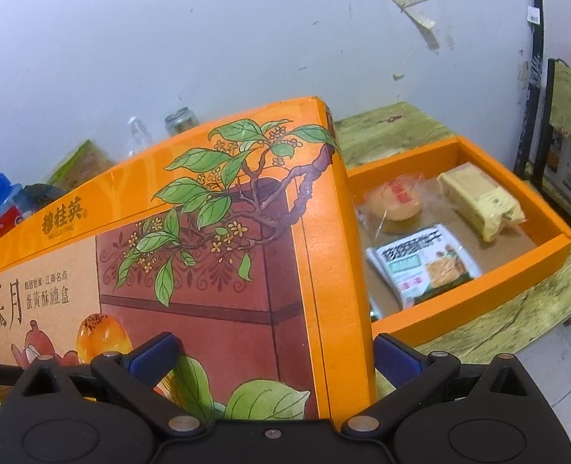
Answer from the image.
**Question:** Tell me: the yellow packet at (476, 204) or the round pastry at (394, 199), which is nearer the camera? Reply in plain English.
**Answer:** Between the yellow packet at (476, 204) and the round pastry at (394, 199), the lens is nearest to the yellow packet.

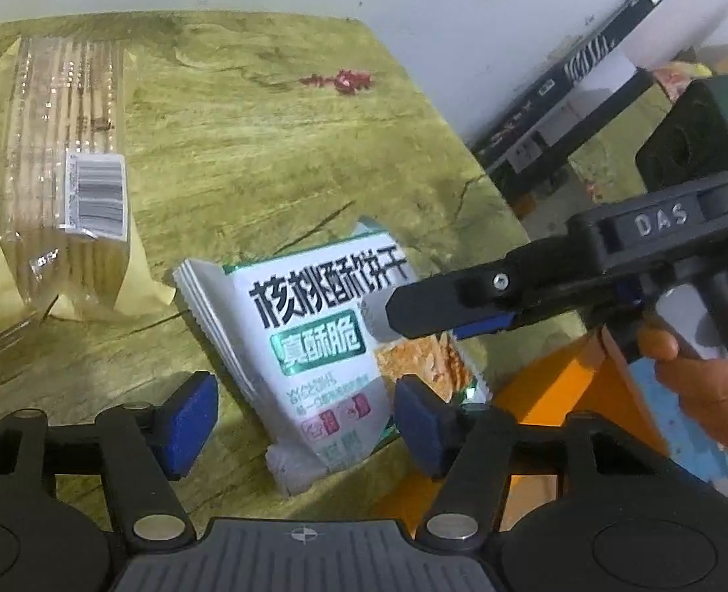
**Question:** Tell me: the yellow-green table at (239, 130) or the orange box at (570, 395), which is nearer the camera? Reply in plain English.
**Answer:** Between the yellow-green table at (239, 130) and the orange box at (570, 395), the lens is nearest to the orange box.

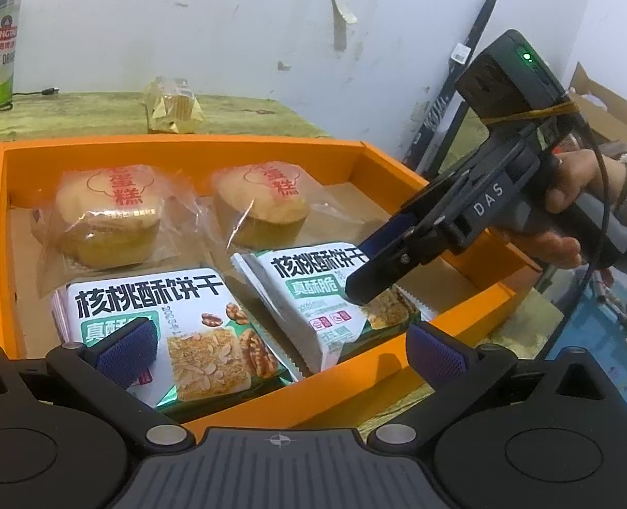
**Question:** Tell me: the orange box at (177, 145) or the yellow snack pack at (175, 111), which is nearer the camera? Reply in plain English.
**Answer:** Between the orange box at (177, 145) and the yellow snack pack at (175, 111), the lens is nearest to the orange box.

